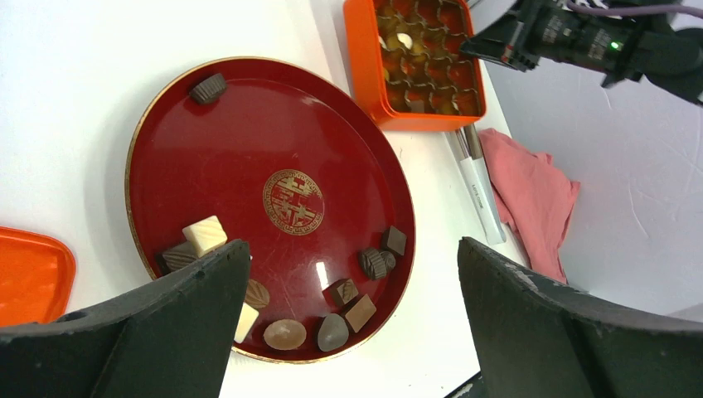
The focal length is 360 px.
Query: Work out whether pixel (667, 39) or pixel (77, 292) is the more distant one.
Result: pixel (667, 39)
Query: What depth does the camera see pixel (608, 280) at?
Result: approx. 71.4 centimetres
Query: depth check: pixel (506, 43) beyond pixel (488, 332)? Reply YES or NO.
Result: YES
Query: Estimate depth: pixel (361, 242).
Result: approx. 40.0 centimetres
Query: Need depth of pixel (399, 320) from the camera.
Result: approx. 40.3 centimetres
